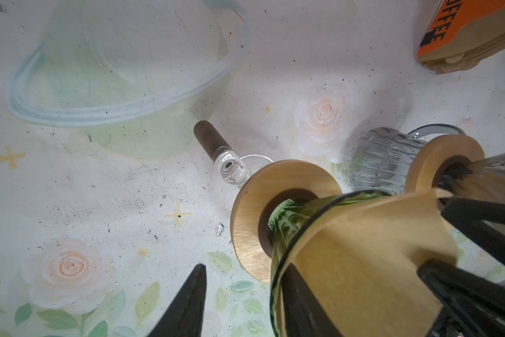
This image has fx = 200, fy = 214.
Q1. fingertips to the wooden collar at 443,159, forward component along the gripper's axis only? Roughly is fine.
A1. 12 centimetres

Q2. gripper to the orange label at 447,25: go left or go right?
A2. right

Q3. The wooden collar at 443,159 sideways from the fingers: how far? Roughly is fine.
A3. right: 21 centimetres

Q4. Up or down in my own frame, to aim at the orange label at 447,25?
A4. up

